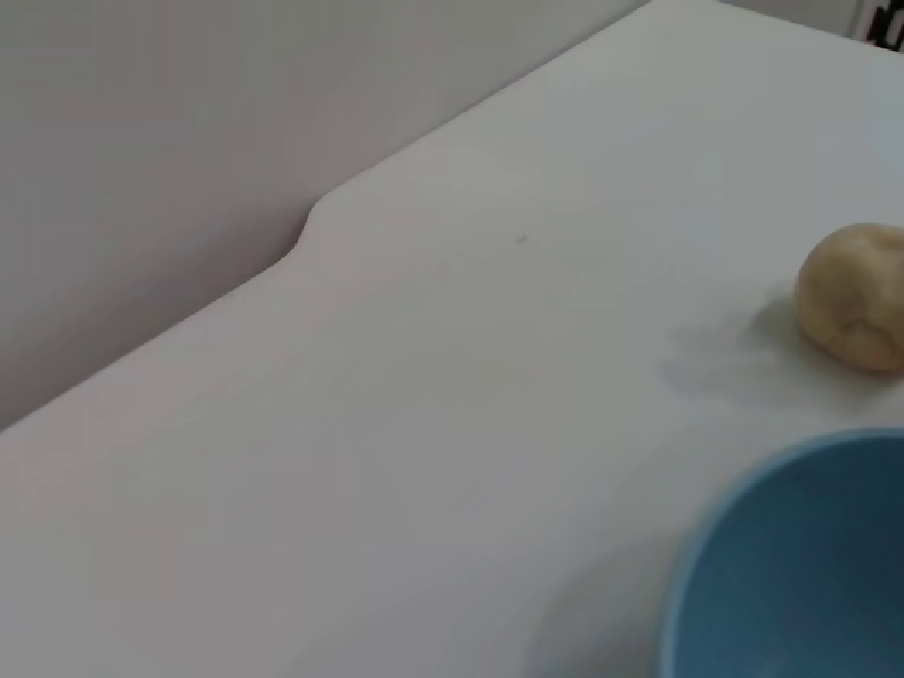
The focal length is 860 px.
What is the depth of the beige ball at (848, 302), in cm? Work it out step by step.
Physical span ≈ 5.6 cm
Edge pixels: (848, 226), (848, 366)
Span in the image = 366 - 226 = 140 px
Distance = focal length · physical span / span in the image = 860 · 5.6 / 140 = 34.4 cm
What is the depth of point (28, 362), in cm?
34.5
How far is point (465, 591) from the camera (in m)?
0.278
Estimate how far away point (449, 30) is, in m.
0.455
